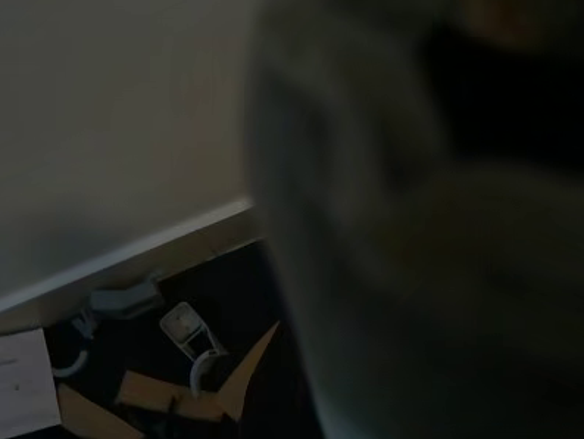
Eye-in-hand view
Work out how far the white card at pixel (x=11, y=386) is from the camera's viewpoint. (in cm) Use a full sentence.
In camera coordinates, the white card at pixel (x=11, y=386) has a depth of 72.2 cm.
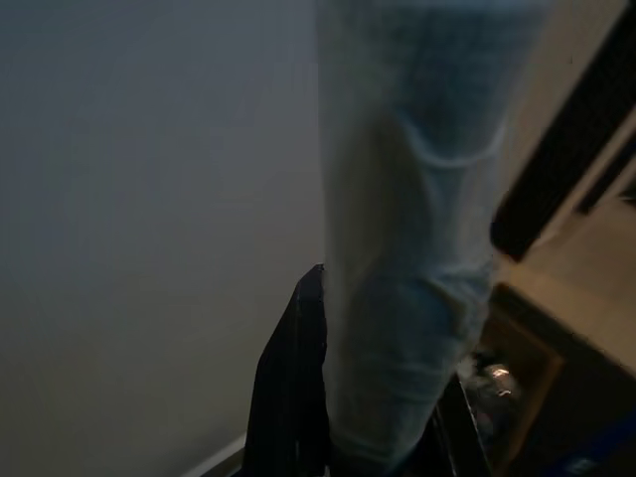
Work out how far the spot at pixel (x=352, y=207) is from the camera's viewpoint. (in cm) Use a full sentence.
In camera coordinates, the spot at pixel (x=352, y=207) has a depth of 5.7 cm.
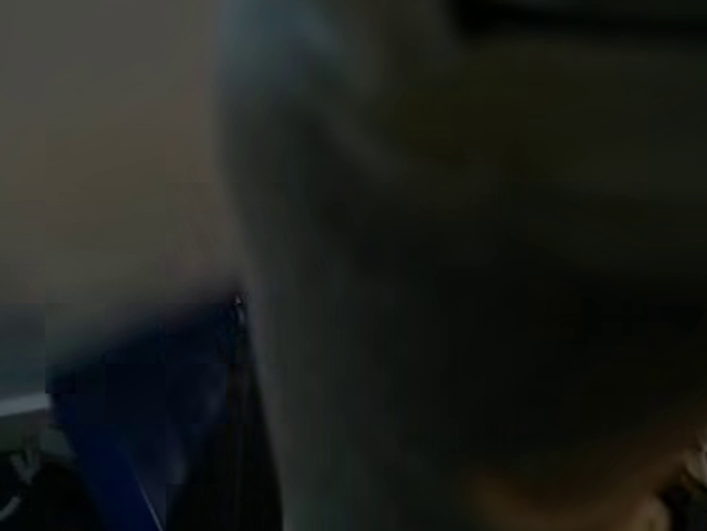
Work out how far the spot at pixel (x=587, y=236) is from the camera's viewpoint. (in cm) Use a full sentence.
In camera coordinates, the spot at pixel (x=587, y=236) has a depth of 8.0 cm.
